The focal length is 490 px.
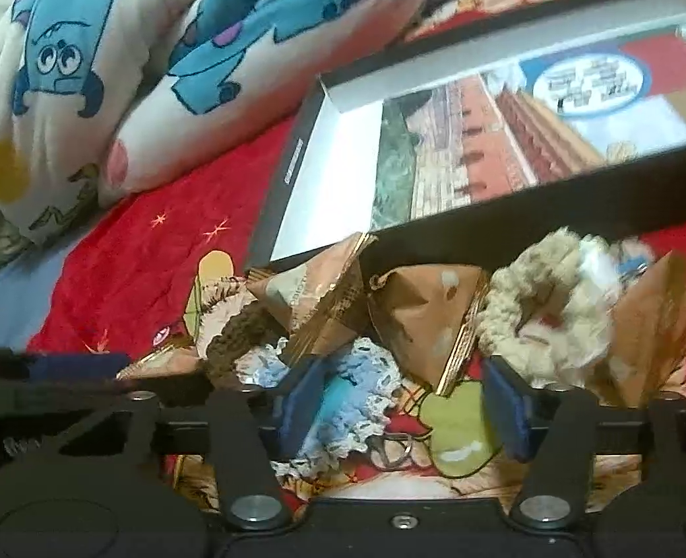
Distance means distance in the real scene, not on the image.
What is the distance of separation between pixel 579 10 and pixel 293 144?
22.6 centimetres

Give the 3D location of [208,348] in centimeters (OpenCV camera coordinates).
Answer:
(-6.8, 3.6, 24.1)

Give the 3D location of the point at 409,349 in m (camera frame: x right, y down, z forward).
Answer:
(0.024, 0.026, 0.176)

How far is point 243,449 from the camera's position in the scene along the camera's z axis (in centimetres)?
7.5

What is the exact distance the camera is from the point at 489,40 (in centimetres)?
31.4

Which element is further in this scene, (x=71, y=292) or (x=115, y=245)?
(x=115, y=245)

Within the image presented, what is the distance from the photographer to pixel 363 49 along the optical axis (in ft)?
1.350

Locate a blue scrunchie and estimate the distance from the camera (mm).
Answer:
(350, 398), 182 mm

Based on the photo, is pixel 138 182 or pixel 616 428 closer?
pixel 616 428

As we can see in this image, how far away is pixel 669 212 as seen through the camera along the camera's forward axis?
16.4cm

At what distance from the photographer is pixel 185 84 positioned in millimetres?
415

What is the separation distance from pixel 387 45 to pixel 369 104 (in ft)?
0.419

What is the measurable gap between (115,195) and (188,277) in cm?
24.2

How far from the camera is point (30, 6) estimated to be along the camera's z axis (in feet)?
1.246

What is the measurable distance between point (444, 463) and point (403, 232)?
0.293 feet

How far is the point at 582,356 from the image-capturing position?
0.405ft

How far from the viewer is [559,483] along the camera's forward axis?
6.0cm

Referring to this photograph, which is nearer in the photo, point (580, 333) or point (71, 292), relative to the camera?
point (580, 333)
